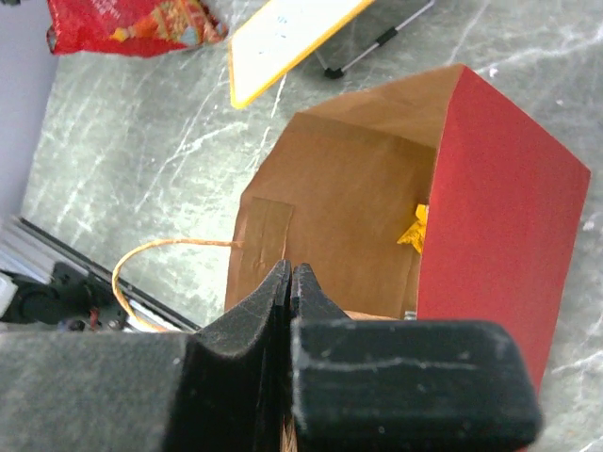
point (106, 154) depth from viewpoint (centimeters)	65.3
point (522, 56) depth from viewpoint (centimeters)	40.4
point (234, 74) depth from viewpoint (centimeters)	43.9
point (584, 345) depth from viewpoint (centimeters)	37.5
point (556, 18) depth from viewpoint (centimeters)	39.3
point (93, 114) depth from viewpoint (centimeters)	66.9
